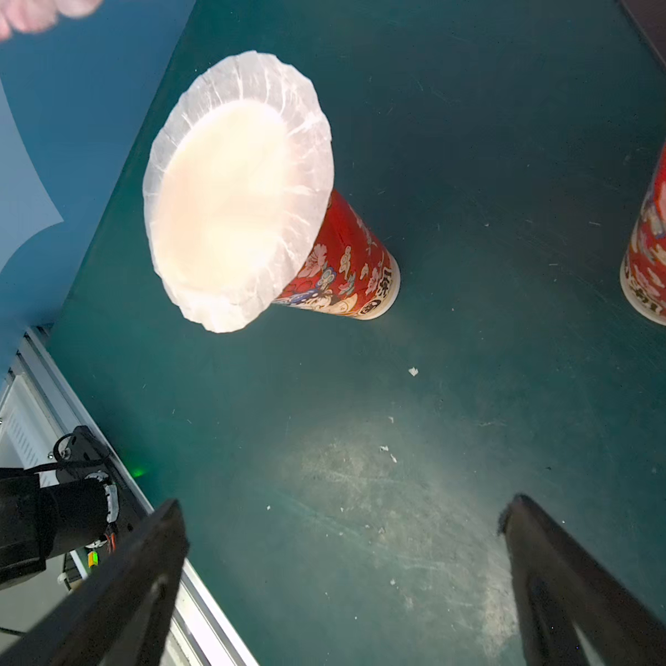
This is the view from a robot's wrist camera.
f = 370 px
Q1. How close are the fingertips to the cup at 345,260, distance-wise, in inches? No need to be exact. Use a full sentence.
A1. The gap between the jaw tips and the cup at 345,260 is about 6 inches.

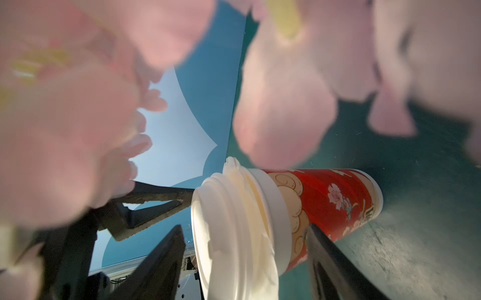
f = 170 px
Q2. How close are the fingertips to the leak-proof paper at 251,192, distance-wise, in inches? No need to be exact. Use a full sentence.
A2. The gap between the jaw tips and the leak-proof paper at 251,192 is about 1 inch.

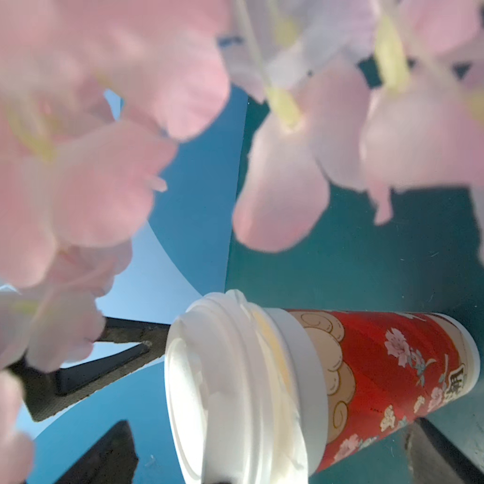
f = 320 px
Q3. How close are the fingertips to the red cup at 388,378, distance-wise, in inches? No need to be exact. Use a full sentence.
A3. The gap between the jaw tips and the red cup at 388,378 is about 4 inches.

